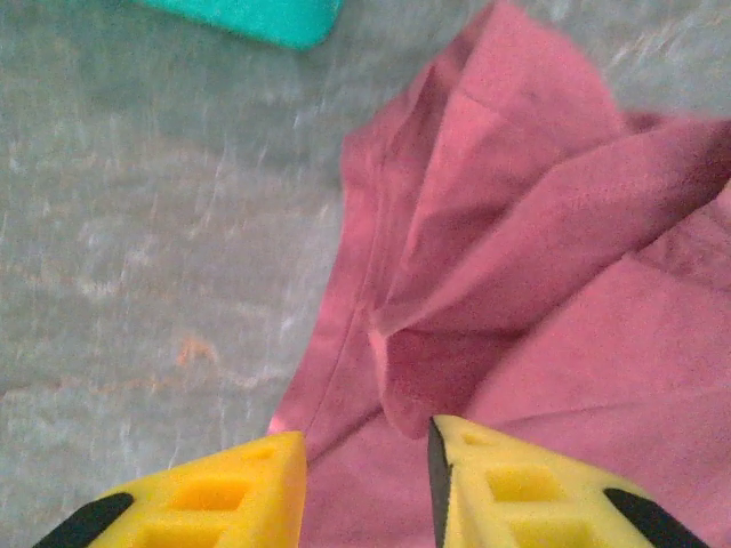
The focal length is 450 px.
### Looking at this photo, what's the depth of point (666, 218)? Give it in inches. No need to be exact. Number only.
7

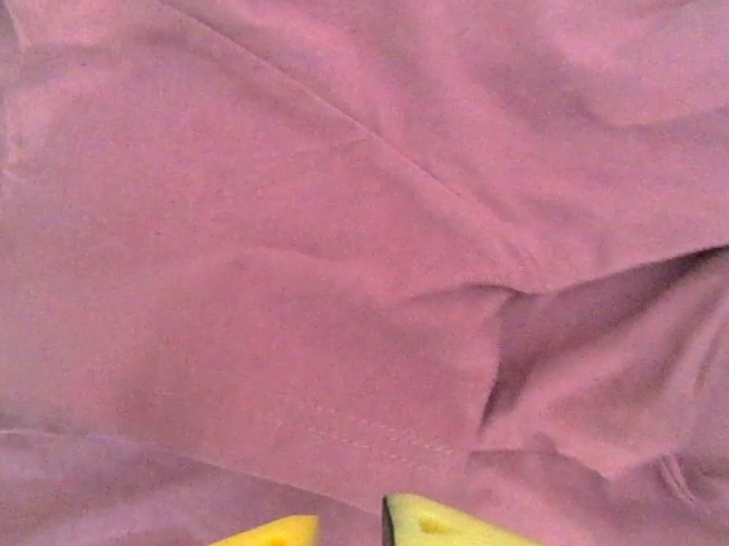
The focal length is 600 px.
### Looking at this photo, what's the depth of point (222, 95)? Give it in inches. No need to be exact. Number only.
8

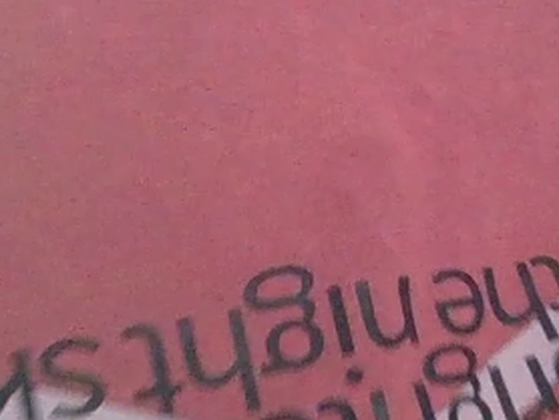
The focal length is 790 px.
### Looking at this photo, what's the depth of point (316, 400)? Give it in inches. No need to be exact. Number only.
6

